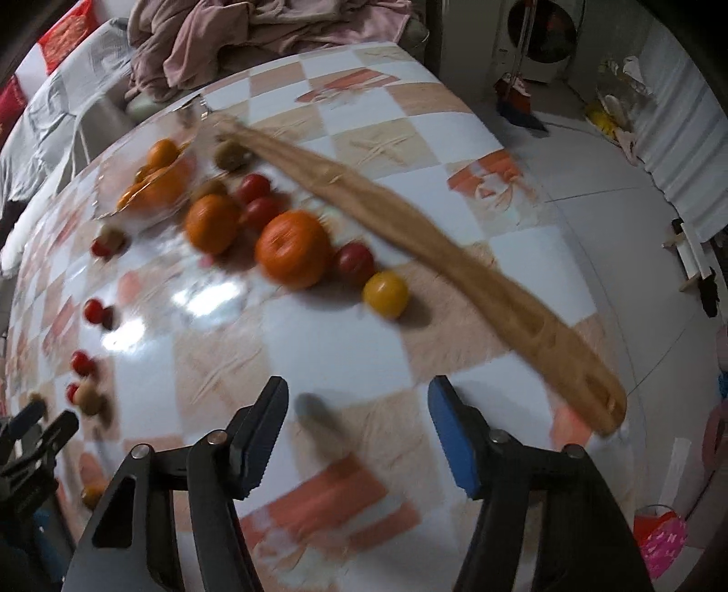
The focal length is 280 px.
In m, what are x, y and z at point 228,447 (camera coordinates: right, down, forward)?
(-0.038, 0.040, 0.068)

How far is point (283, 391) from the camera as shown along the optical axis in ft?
0.363

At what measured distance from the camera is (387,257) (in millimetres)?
151

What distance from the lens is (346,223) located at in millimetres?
160

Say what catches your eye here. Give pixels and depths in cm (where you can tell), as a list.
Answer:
- long wooden strip (409, 241): 13.9 cm
- yellow fruit (386, 293): 12.6 cm
- washing machine (541, 36)

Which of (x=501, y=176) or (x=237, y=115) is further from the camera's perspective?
(x=237, y=115)

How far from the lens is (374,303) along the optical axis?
0.130m

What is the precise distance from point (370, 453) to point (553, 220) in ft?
0.594

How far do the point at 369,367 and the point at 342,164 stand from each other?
12.7 cm

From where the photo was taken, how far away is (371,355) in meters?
0.135

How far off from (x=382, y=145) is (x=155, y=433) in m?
0.250

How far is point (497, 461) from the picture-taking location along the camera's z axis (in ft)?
0.192

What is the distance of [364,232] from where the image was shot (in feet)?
0.515

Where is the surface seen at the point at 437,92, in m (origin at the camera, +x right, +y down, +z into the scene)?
(0.077, -0.207, 0.198)

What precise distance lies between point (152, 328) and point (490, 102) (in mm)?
1636

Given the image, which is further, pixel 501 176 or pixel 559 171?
pixel 559 171

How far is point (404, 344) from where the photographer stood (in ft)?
0.443

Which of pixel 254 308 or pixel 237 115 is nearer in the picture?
pixel 254 308
